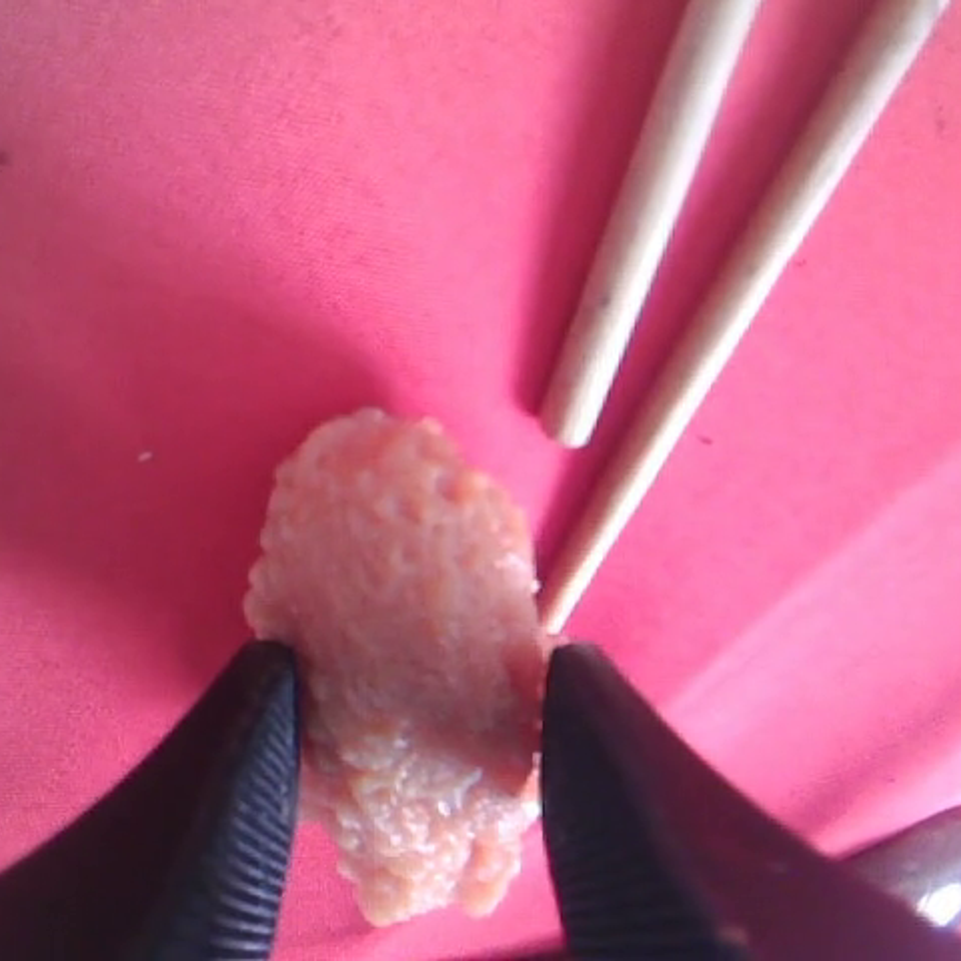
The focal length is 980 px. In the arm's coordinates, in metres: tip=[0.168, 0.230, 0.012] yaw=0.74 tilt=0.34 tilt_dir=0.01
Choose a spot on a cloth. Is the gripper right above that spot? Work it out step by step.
Cloth: at (77, 401)
Where the gripper would land: (427, 719)
Gap right in the image ~ -0.035 m
Gap up in the image ~ 0.037 m
Image right, in the arm's axes = (cos(yaw), sin(yaw)) = (cos(0.74), sin(0.74)) = (0.738, 0.674)
Image up, in the arm's axes = (-sin(yaw), cos(yaw)) = (-0.674, 0.738)
Move = gap right * image right + gap up * image up = -0.035 * (0.738, 0.674) + 0.037 * (-0.674, 0.738) = (-0.051, 0.004) m
Target = tip + move = (0.168, 0.230) + (-0.051, 0.004) = (0.117, 0.234) m
Distance to move = sqrt((-0.051)**2 + 0.004**2) = 0.051 m
Lined up (within 0.02 m)? 0.051 >= 0.02, so no
